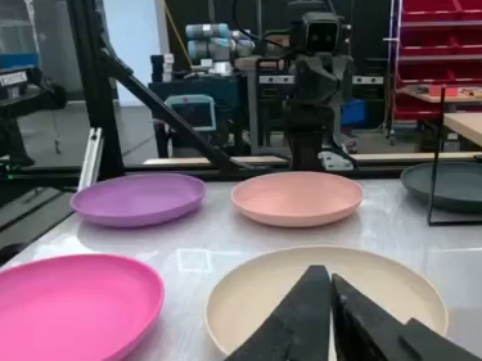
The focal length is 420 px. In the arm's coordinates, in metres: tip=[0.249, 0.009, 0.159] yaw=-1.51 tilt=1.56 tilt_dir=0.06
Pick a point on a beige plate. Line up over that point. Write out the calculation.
Beige plate: pixel (256, 298)
Going straight down, the gripper lands: below the image
Offset right in the image ≈ -0.042 m
Offset up in the image ≈ 0.248 m
Image right, in the arm's axes = (cos(yaw), sin(yaw)) = (cos(-1.51), sin(-1.51)) = (0.061, -0.998)
Image up, in the arm's axes = (-sin(yaw), cos(yaw)) = (0.998, 0.061)
Move = offset right · image right + offset up · image up = -0.042 · (0.061, -0.998) + 0.248 · (0.998, 0.061) = (0.245, 0.057) m
New position = tip + move = (0.249, 0.009) + (0.245, 0.057) = (0.494, 0.066) m
Distance to move = √(0.245² + 0.057²) = 0.252 m
Lined up to begin with (within 0.02 m)? 0.252 ≥ 0.02, so no
